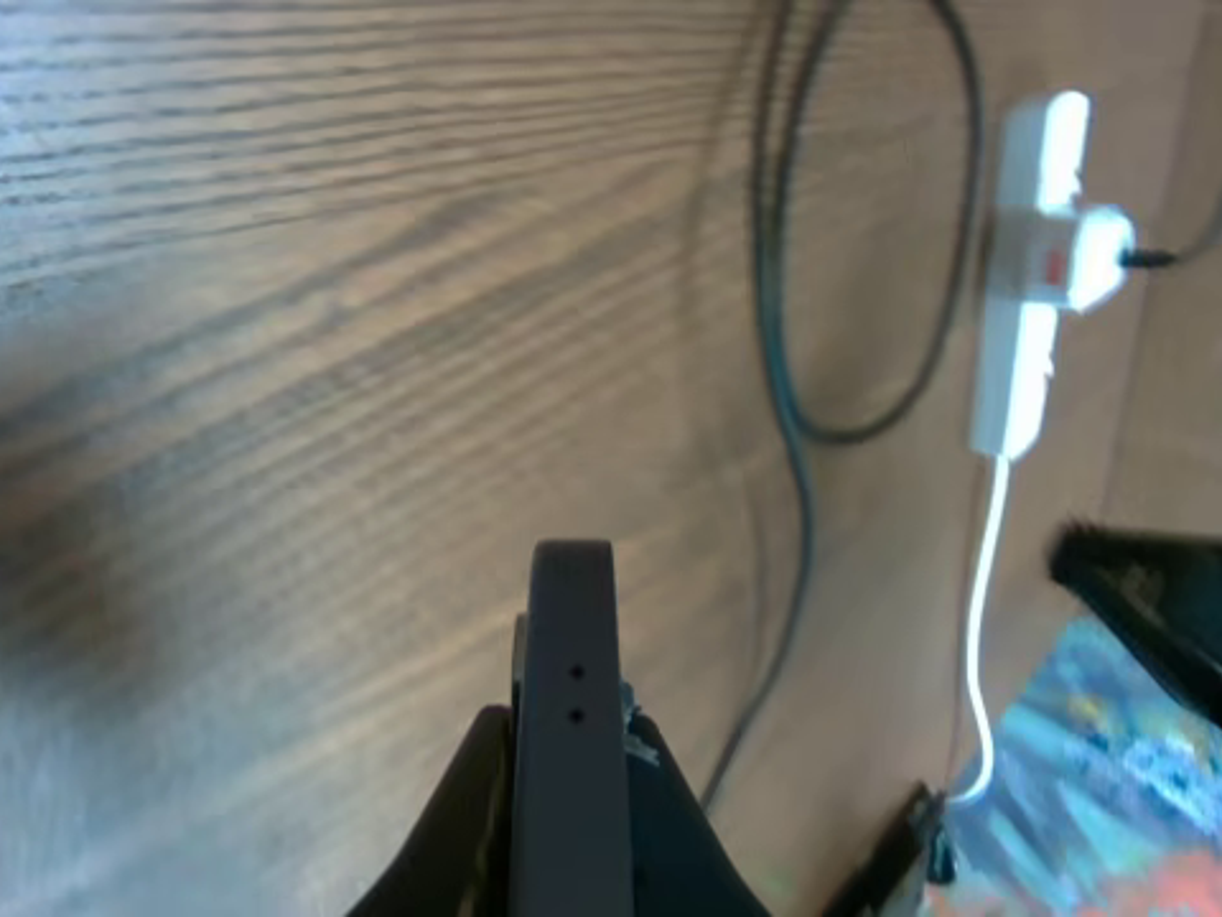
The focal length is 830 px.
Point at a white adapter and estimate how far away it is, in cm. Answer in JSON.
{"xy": [1062, 240], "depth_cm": 42.7}
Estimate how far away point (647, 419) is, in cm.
28.6
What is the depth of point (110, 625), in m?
0.175
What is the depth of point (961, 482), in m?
0.529
